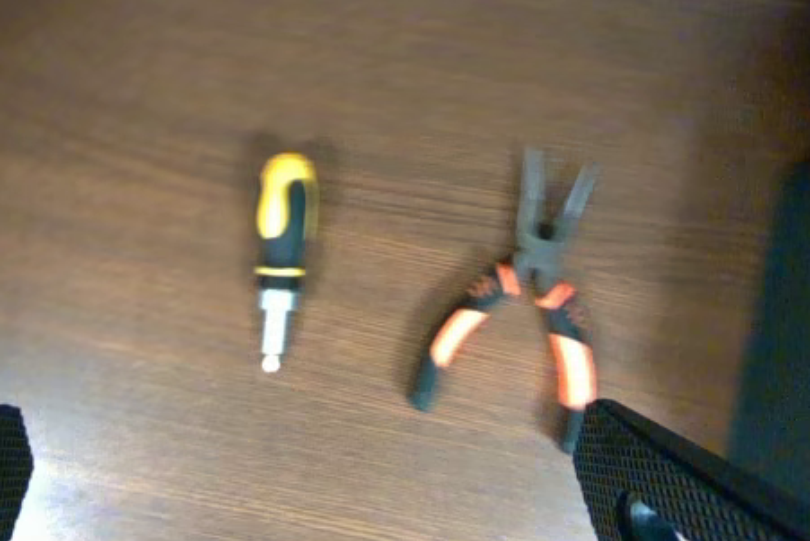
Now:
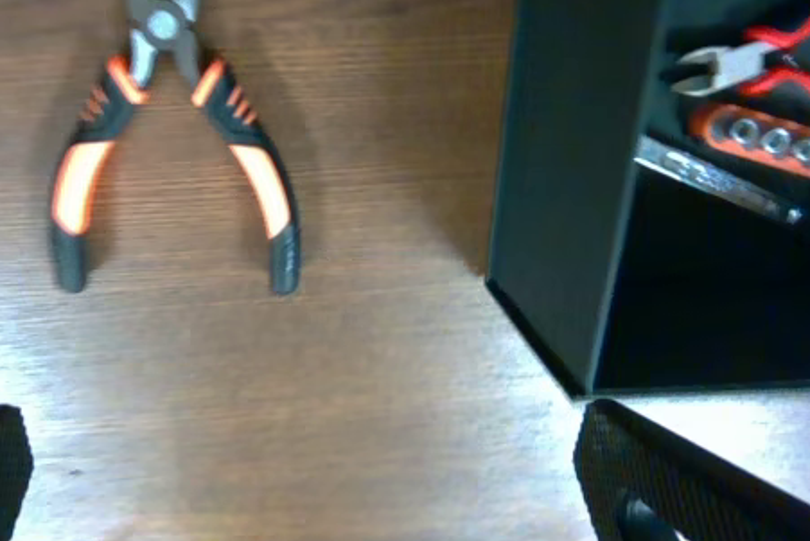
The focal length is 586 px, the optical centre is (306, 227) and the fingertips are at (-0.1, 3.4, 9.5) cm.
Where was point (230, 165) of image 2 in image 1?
[545, 353]
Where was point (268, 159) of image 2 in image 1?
[585, 351]
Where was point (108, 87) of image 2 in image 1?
[498, 280]
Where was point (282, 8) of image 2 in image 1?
[601, 263]
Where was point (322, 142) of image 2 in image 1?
[609, 354]
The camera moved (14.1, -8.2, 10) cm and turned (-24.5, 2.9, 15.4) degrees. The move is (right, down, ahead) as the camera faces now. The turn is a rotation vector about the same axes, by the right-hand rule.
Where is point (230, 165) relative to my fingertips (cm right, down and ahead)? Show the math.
Match in image 1: (545, 353)
Lens distortion: small
Corrected for the turn = (545, 353) rotated by (24.5, -2.9, -15.4) degrees = (507, 36)
Disparity in x = 507 - 230 = 277 px
Pixels from centre = 507 - 306 = 201 px
Depth = (focal length × move right - pixels from centre × move ahead) / disparity = (586 × 14.1 - 201 × 10) / 277 = (8262.6 - 2010) / 277 = 6252.6 / 277 = 22.6 cm
Right of the camera = (x - centre x) × depth / focal length = (230 - 306) × 22.6 / 586 = -2.9 cm
Down from the camera = (y - centre y) × depth / focal length = (165 - 227) × 22.6 / 586 = -2.4 cm
From the fingertips = (right, down, depth) - fingertips = (-2.9, -2.4, 22.6) - (-0.1, 3.4, 9.5) = (-2.8, -5.8, 13.1) cm
Would the fingertips close on that exact spot? no
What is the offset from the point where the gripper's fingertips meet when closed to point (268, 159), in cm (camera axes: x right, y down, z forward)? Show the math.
Match in image 1: (585, 351)
Lens distortion: small
Corrected for the turn = (585, 351) rotated by (24.5, -2.9, -15.4) degrees = (546, 23)
Disparity in x = 546 - 268 = 278 px
Pixels from centre = 546 - 306 = 240 px
Depth = (focal length × move right - pixels from centre × move ahead) / disparity = (586 × 14.1 - 240 × 10) / 278 = (8262.6 - 2400) / 278 = 5862.6 / 278 = 21.1 cm
Right of the camera = (x - centre x) × depth / focal length = (268 - 306) × 21.1 / 586 = -1.4 cm
Down from the camera = (y - centre y) × depth / focal length = (159 - 227) × 21.1 / 586 = -2.4 cm
From the fingertips = (right, down, depth) - fingertips = (-1.4, -2.4, 21.1) - (-0.1, 3.4, 9.5) = (-1.3, -5.8, 11.6) cm
Would the fingertips close on that exact spot? no
